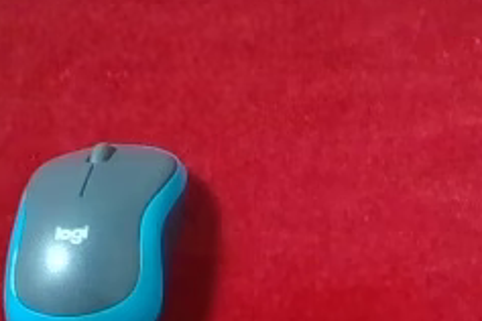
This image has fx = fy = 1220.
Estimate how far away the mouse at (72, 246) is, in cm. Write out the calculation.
Actual span: about 5.4 cm
Edge pixels: (12, 235), (164, 264)
Apparent span = sqrt((164 - 12)^2 + (264 - 235)^2) = 155 px
Distance from the camera = focal length * actual span / apparent span = 1220 * 5.4 / 155 = 42.5 cm
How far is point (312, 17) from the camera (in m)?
0.530
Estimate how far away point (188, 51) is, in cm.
52.5
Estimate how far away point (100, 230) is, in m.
0.419
